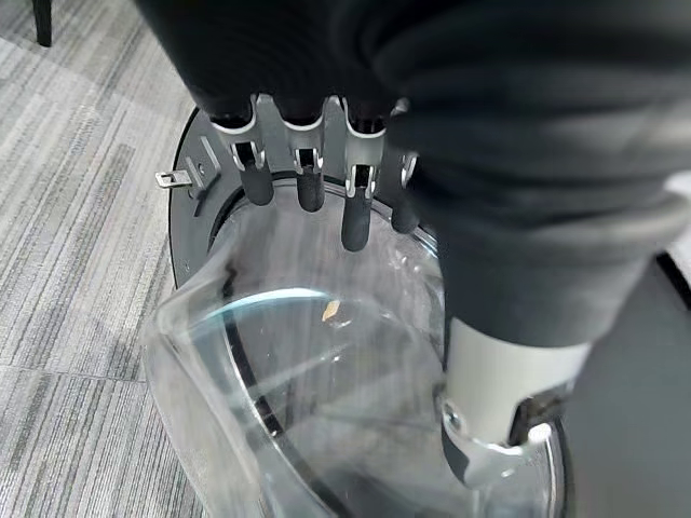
Query: In this picture, how far from the camera is the surface at (x=443, y=203)?
Result: 6.8 centimetres.
Query: What is the distance between the camera and the surface at (x=466, y=59)?
Result: 5.1 centimetres.
Query: Between the surface at (x=443, y=203) and the surface at (x=427, y=425), what's the distance?
Result: 23.9 centimetres.
Query: How much is the distance from the surface at (x=77, y=213) to the surface at (x=436, y=369)?
Result: 63.1 centimetres.
Query: Let me know the depth of the surface at (x=520, y=316).
Result: 7.3 centimetres.
Query: Find the distance between the surface at (x=520, y=316) and the surface at (x=466, y=59).
Result: 5.1 centimetres.
Query: closer to camera: the surface at (x=427, y=425) or the surface at (x=302, y=42)?
Result: The surface at (x=302, y=42).
